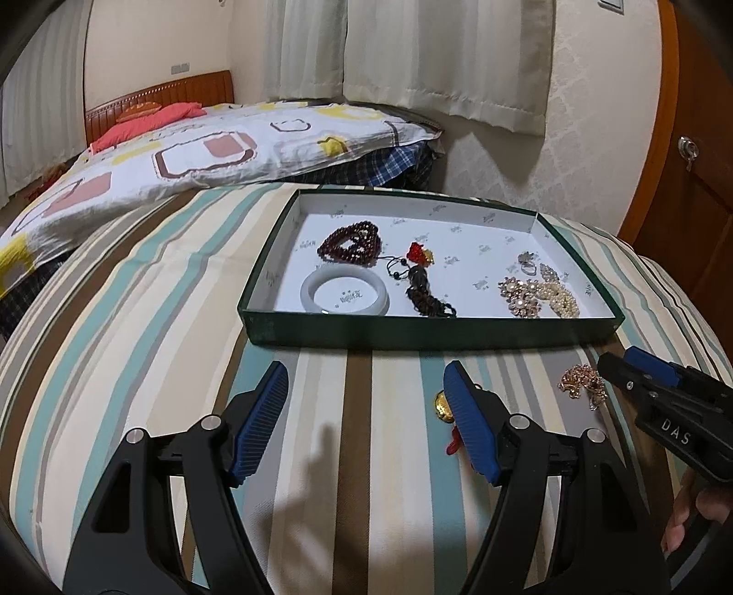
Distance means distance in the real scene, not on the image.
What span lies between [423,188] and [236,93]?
7.028ft

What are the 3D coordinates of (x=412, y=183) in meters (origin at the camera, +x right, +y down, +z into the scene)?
(0.180, -0.434, 1.030)

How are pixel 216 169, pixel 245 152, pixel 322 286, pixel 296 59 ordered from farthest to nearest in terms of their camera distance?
1. pixel 296 59
2. pixel 245 152
3. pixel 216 169
4. pixel 322 286

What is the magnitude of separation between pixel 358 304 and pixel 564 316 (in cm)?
19.5

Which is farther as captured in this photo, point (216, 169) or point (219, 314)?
point (216, 169)

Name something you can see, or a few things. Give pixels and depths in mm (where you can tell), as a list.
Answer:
- white bangle (345,292)
- red charm (420,254): 271 mm
- wooden cabinet (687,183)
- dark red bead bracelet (350,244)
- patterned quilt (183,155): 514 mm
- white floor (473,294): 247 mm

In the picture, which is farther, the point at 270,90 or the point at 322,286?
the point at 270,90

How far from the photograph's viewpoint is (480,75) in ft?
2.062

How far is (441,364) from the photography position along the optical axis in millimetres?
188

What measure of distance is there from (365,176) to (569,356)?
0.768m

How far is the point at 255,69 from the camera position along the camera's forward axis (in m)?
1.556

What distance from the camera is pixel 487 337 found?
0.609 feet

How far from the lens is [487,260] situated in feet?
0.952

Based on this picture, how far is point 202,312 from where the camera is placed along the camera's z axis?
207 mm

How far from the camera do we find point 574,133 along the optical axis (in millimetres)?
569

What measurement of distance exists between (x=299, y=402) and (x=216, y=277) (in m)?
0.153

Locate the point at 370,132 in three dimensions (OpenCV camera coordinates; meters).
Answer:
(0.011, -0.492, 0.751)

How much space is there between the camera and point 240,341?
7.50 inches
